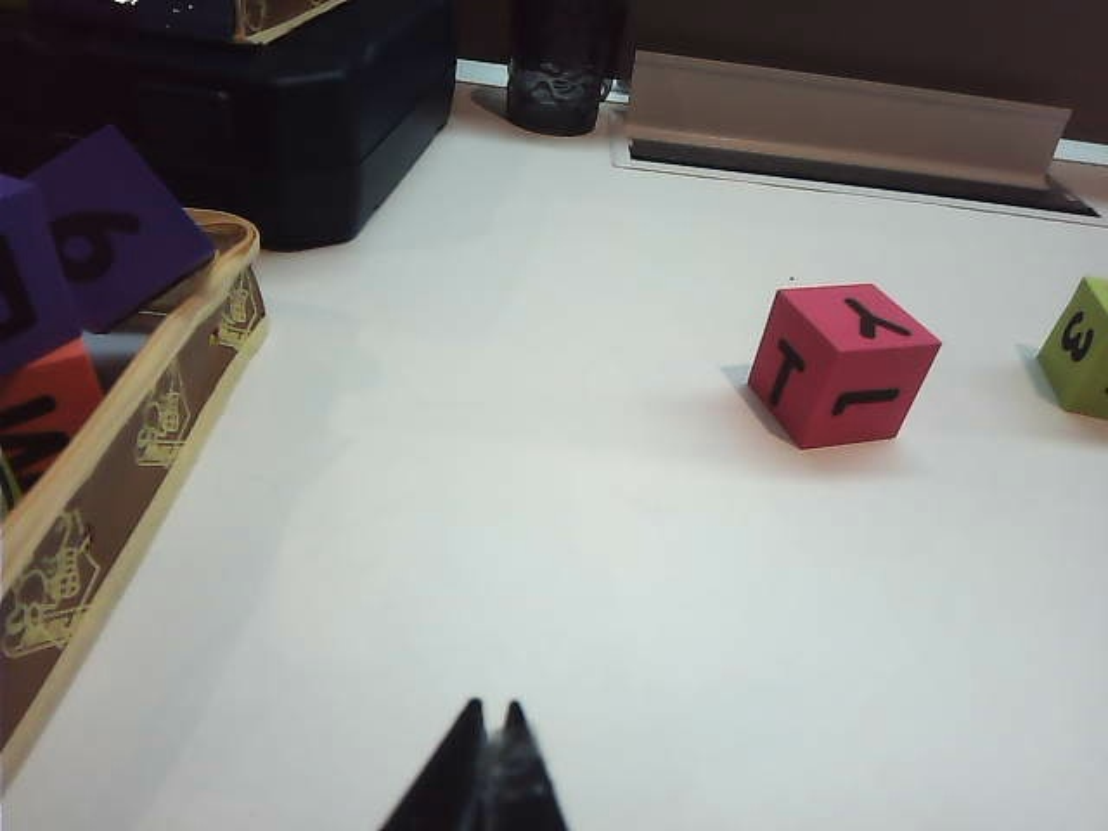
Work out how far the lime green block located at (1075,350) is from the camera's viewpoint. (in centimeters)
That's 38.9 cm.
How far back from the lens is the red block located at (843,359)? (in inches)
Its depth is about 12.2 in.
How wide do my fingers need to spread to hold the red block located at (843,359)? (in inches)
roughly 2.7 in
